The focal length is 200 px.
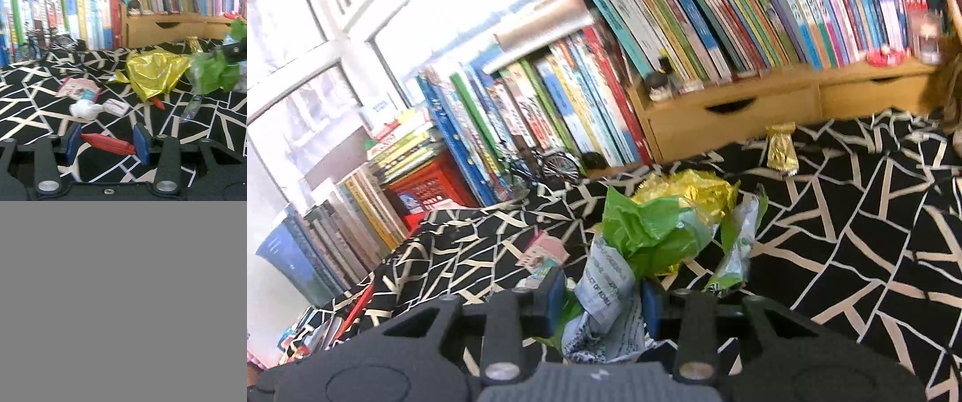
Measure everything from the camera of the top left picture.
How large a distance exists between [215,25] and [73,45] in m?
0.43

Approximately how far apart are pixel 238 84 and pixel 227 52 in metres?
0.03

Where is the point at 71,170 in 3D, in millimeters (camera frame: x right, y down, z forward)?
(-67, 95, 253)

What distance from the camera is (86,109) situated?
322 millimetres

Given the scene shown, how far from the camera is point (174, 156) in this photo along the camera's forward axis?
8.4cm

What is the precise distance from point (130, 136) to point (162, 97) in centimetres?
11.5

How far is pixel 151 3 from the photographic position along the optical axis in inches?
21.09

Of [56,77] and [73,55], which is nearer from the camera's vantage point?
[56,77]

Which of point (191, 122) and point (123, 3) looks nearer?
point (191, 122)

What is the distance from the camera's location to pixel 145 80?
39.3 cm

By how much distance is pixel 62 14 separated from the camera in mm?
479

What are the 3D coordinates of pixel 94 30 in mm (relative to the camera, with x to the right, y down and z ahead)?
(-78, -192, 531)

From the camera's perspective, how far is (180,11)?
0.57 m

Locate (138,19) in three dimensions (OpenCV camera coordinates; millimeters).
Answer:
(43, -210, 499)

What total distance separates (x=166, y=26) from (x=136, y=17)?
9.0cm

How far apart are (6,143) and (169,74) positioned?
0.34 m

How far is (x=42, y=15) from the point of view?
0.46 metres

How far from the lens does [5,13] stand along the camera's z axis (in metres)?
0.41

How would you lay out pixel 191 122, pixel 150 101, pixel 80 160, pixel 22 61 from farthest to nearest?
pixel 22 61
pixel 150 101
pixel 191 122
pixel 80 160

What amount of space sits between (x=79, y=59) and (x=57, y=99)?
142 mm

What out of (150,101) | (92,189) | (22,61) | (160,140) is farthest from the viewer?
(22,61)

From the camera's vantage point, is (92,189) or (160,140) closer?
(92,189)

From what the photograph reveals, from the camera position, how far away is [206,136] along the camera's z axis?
302 mm
